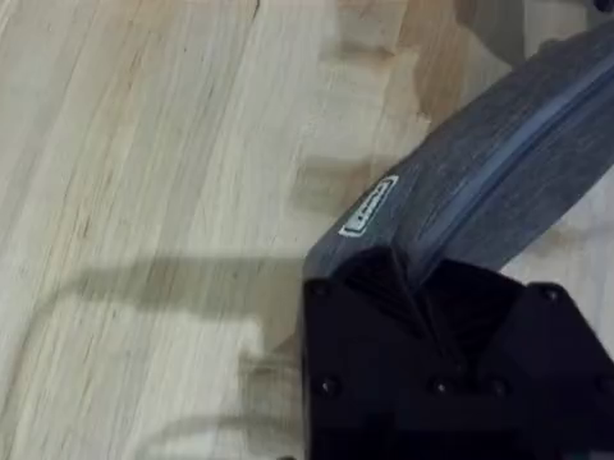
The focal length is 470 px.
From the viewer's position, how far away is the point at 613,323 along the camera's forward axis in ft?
0.927

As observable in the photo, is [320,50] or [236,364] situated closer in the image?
[236,364]

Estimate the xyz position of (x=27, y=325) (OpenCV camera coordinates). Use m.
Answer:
(-0.150, 0.051, 0.244)

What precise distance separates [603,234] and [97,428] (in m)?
0.313

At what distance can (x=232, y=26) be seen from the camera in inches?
11.31

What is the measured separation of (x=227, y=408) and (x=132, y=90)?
19.0 centimetres

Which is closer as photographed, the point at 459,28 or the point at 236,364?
the point at 236,364

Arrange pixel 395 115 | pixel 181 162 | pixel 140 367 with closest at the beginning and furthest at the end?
1. pixel 140 367
2. pixel 181 162
3. pixel 395 115

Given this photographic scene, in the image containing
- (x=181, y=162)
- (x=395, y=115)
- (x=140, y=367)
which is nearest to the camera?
(x=140, y=367)

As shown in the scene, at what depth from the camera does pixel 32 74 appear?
26.8 cm

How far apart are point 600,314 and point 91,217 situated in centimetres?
30.2

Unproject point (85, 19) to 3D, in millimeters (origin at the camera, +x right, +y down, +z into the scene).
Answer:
(-134, -126, 278)

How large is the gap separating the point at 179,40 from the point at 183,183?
9.0cm

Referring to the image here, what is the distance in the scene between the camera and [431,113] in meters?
0.292

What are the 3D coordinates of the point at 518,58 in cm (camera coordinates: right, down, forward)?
(13.6, -11.1, 30.6)

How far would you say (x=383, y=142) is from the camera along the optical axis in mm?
285

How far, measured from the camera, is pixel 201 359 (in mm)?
252

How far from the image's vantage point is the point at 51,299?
0.814ft

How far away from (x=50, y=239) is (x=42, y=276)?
0.021 metres

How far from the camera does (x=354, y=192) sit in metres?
0.278

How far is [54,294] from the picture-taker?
24.9 cm

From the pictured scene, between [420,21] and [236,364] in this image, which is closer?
[236,364]

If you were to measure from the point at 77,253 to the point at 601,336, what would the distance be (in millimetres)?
306
